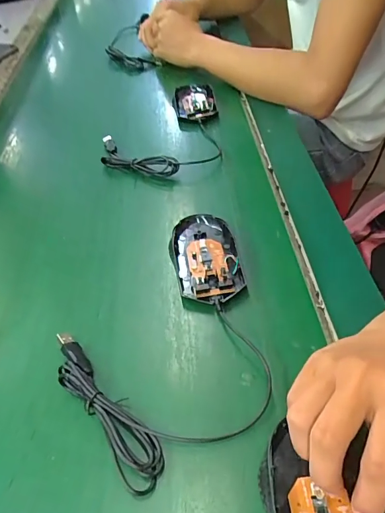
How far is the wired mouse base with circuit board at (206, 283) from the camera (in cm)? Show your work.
Edges: (59, 384), (241, 264)
True size ≈ 18.3 cm
Size in pixels = sqrt((241 - 59)^2 + (384 - 264)^2) = 218 px
Focal length ≈ 380 px
Depth = focal length * true size / size in pixels = 380 * 18.3 / 218 = 31.9 cm
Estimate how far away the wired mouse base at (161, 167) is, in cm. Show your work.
Edges: (100, 160), (217, 115)
True size ≈ 18.0 cm
Size in pixels = sqrt((217 - 100)^2 + (160 - 115)^2) = 125 px
Depth = focal length * true size / size in pixels = 380 * 18.0 / 125 = 54.7 cm
